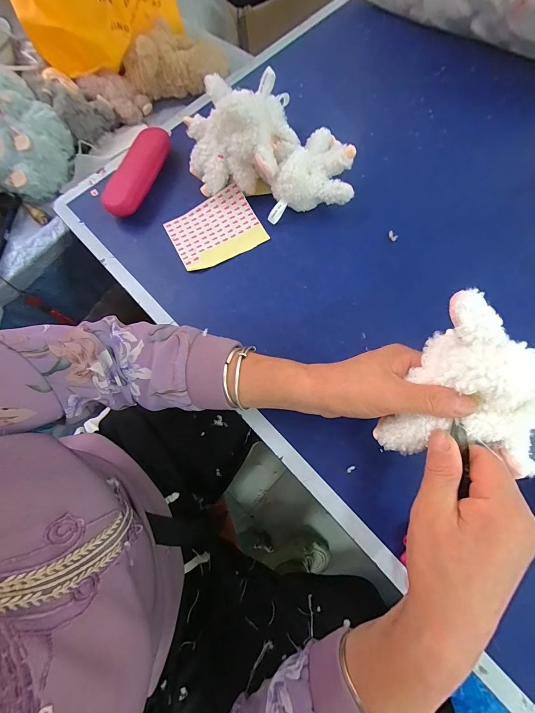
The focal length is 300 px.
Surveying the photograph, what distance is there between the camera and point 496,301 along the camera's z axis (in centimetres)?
39.1

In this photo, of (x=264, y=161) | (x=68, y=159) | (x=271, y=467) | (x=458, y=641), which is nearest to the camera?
(x=458, y=641)

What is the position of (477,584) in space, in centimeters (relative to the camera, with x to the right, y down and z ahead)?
(12.6, 13.7, 17.9)

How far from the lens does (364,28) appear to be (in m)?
0.545

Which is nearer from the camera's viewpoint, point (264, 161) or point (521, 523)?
point (521, 523)

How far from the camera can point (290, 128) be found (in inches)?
16.89

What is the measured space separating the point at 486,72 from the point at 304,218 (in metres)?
0.394

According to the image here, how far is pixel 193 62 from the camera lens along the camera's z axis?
1.632 ft

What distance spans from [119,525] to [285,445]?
17.5 cm

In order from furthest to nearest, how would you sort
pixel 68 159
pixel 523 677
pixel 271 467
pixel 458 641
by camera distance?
pixel 271 467 > pixel 68 159 > pixel 523 677 > pixel 458 641

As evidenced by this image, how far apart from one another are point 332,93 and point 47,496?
640 millimetres

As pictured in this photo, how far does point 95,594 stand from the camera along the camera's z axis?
0.219 m

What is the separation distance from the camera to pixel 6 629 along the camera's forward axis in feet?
0.541

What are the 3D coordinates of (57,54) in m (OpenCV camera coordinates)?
(-0.331, -0.474, 0.483)

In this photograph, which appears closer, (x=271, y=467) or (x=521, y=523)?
(x=521, y=523)

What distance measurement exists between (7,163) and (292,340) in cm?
50.5

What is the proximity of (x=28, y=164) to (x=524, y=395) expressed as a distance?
0.654 m

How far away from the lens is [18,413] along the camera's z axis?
22.6cm

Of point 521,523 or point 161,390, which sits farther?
point 161,390

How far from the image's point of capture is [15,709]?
0.488 ft

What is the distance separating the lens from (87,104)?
0.480 metres

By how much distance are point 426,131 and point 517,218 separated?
186 mm

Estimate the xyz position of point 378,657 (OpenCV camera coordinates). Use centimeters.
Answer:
(7.9, 21.5, 20.9)
